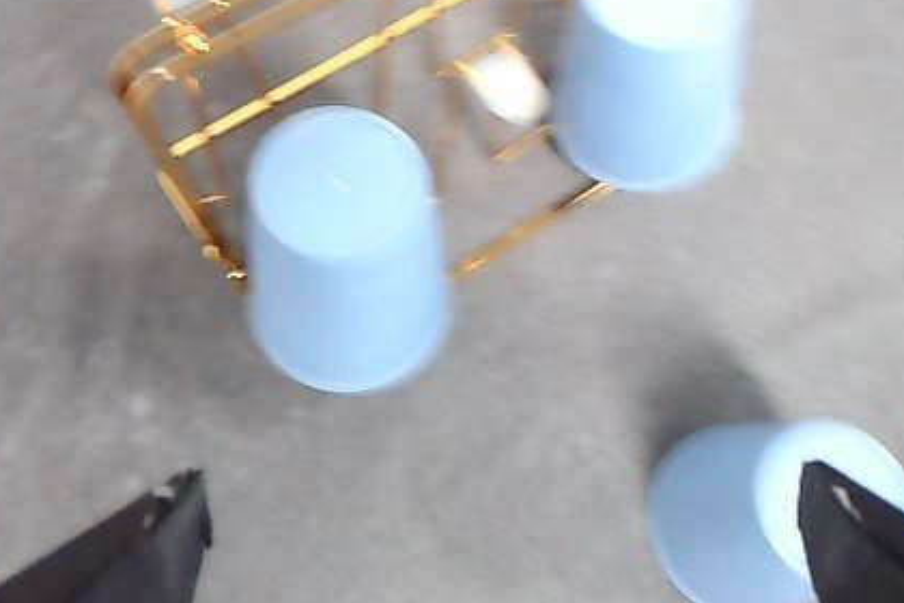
How far does the TCP still need to travel forward to reach the level of the loose cup at (758, 515)? Use a full sentence.
Answer: Depth-wise, along the approach, the loose cup at (758, 515) lies in front of the fingers by 158 millimetres.
Aligning with the loose cup at (758, 515). Lateral correction? Vertical correction? Use a full sentence.
Answer: Before approaching the loose cup at (758, 515), the arm must first move 79 millimetres to the right and 113 millimetres down.
